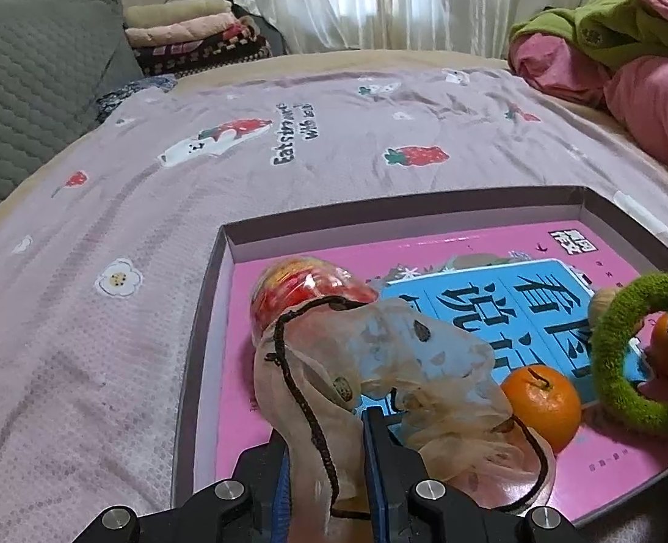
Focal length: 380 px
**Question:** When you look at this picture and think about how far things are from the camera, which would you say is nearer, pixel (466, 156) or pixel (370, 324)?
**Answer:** pixel (370, 324)

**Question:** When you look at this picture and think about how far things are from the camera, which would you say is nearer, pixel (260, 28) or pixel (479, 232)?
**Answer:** pixel (479, 232)

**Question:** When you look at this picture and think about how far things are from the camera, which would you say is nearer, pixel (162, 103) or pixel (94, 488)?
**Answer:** pixel (94, 488)

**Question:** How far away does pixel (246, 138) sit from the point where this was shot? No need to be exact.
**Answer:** 46 cm

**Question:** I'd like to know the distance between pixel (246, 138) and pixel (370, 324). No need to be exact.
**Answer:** 42 cm

